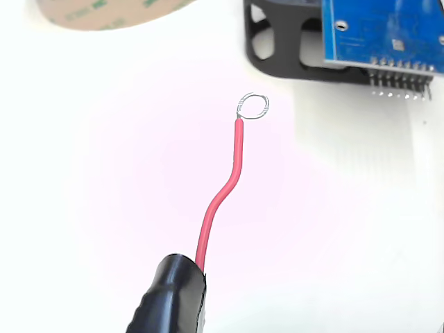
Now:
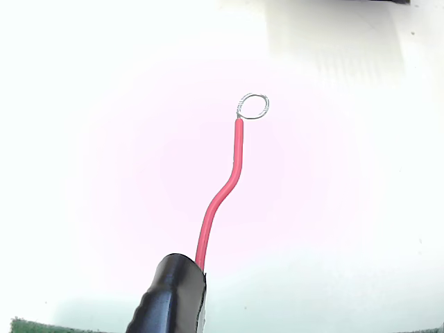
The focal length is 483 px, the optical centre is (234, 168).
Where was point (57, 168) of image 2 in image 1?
[96, 226]
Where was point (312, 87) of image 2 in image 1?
[330, 172]
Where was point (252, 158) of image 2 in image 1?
[273, 234]
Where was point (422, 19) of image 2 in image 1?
[435, 108]
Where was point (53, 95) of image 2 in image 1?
[92, 155]
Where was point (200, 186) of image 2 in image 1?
[225, 256]
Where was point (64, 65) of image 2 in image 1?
[103, 127]
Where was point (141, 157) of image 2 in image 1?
[174, 225]
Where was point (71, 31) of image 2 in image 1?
[110, 93]
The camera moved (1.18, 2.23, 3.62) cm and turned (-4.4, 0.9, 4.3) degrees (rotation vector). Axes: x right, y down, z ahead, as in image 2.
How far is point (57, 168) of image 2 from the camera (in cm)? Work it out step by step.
In image 1: (96, 226)
Lens distortion: too large to triangulate
Depth by eye ≈ 27.0 cm
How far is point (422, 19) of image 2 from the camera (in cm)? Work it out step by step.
In image 1: (435, 108)
Lens distortion: too large to triangulate
Depth by eye ≈ 30.2 cm
